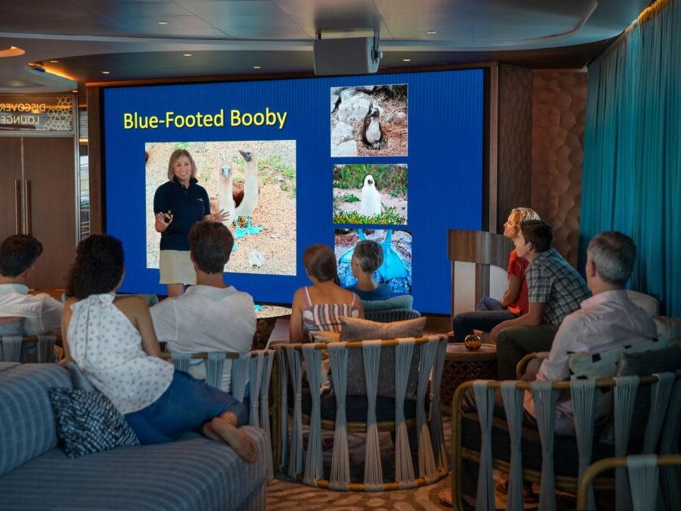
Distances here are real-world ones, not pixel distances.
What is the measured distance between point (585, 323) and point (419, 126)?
6.43 metres

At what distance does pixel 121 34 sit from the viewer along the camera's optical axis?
8.03 meters

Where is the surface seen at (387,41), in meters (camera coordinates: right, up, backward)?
(0.47, 2.13, -8.21)

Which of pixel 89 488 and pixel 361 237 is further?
pixel 361 237

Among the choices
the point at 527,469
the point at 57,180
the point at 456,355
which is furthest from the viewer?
the point at 57,180

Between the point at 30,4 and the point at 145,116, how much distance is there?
14.0ft

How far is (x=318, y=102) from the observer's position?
1001cm

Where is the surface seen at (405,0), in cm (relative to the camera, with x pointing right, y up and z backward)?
(51, 200, -649)

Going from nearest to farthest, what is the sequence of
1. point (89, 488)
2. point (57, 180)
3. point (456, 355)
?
1. point (89, 488)
2. point (456, 355)
3. point (57, 180)

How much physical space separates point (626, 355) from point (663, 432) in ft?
1.47

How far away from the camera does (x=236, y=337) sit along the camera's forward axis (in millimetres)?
3925

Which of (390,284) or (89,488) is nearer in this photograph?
(89,488)

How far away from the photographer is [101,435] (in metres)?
3.16

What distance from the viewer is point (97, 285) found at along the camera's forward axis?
3377 millimetres

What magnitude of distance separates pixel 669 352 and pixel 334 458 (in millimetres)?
1737

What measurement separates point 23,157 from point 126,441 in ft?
35.2

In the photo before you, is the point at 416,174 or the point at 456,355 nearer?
the point at 456,355

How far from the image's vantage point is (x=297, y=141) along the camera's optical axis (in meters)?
10.2

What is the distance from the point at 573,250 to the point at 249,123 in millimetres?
4250

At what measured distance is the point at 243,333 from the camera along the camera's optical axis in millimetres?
3950

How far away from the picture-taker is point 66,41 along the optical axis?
824cm

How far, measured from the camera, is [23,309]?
4.72 metres

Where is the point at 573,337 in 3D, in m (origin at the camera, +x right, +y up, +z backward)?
(0.93, -0.33, -3.28)
